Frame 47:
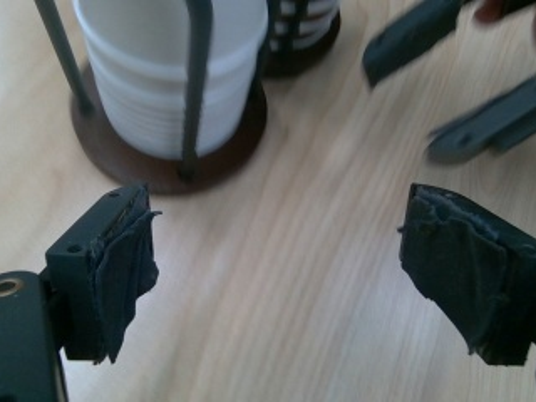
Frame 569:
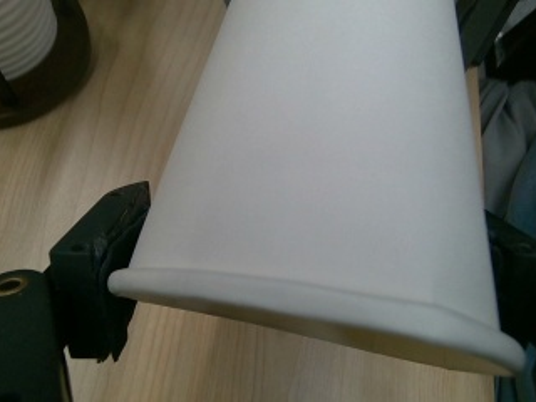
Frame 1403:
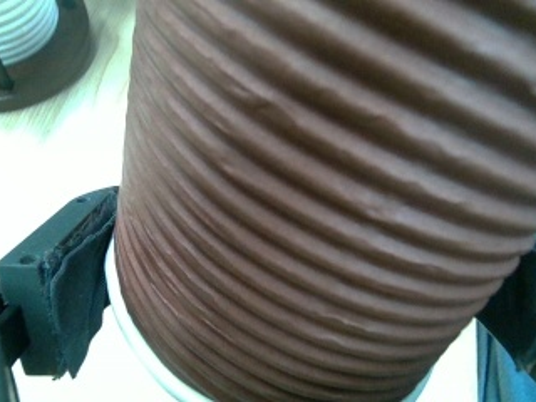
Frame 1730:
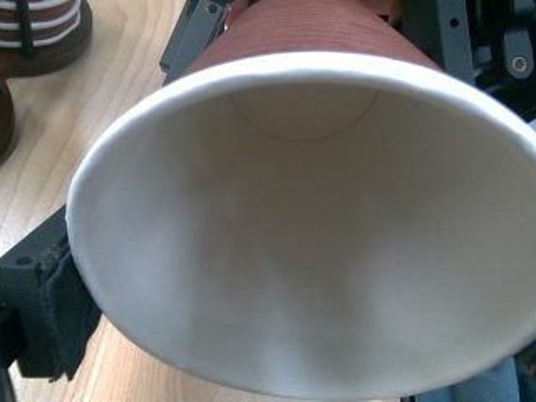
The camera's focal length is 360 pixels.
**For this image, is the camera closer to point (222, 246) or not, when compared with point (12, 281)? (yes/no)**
No

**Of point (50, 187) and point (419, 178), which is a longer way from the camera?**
Point (50, 187)

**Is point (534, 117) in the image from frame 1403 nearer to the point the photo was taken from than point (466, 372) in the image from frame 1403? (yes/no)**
Yes

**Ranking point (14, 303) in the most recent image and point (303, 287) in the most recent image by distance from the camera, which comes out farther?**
Point (303, 287) in the most recent image

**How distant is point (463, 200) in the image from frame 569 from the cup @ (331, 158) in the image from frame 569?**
0.025 m

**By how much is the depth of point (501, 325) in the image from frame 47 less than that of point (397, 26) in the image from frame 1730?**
0.061 m

